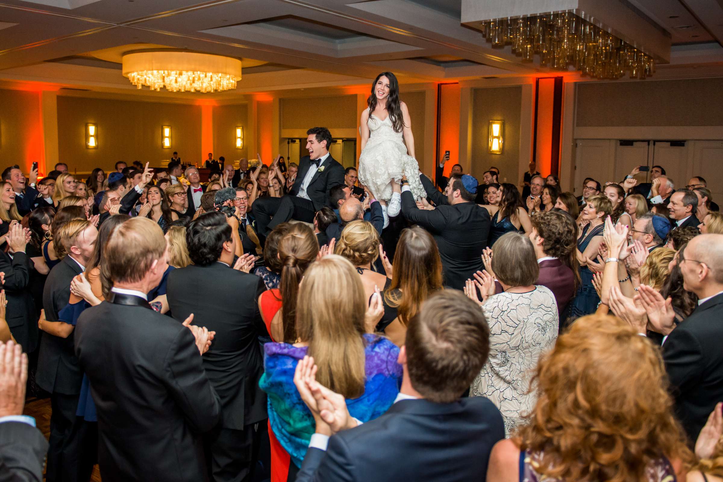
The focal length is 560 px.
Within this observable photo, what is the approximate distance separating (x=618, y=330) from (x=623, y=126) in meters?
12.4

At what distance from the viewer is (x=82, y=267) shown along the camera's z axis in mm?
2871

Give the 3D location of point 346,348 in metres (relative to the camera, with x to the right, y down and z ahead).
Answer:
(-0.05, 0.33, 1.72)

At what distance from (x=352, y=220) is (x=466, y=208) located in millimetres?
820

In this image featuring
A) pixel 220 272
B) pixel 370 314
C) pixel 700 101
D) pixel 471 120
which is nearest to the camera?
pixel 370 314

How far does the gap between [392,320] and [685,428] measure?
118 centimetres

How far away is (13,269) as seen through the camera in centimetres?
345

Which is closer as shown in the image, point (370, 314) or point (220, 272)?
point (370, 314)

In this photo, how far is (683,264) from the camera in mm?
2115

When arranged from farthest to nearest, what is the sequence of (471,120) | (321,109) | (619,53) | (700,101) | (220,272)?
(321,109) > (471,120) > (700,101) > (619,53) > (220,272)

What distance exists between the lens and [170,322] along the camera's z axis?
73.4 inches

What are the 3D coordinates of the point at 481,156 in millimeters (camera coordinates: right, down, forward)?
(3027, -2128, 14188)

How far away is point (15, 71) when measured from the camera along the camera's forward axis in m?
13.1

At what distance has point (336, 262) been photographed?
1.77m

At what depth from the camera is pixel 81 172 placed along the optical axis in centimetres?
1789

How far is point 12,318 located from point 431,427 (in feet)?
11.0

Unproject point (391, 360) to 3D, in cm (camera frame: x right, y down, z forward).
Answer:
(10, 38, 179)

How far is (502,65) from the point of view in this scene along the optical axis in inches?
420

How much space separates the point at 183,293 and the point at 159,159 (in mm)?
18924

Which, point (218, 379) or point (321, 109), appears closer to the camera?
point (218, 379)

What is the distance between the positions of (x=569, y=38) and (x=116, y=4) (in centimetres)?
516

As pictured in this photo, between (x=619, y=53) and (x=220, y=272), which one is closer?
(x=220, y=272)

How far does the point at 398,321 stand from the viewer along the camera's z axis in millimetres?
2482
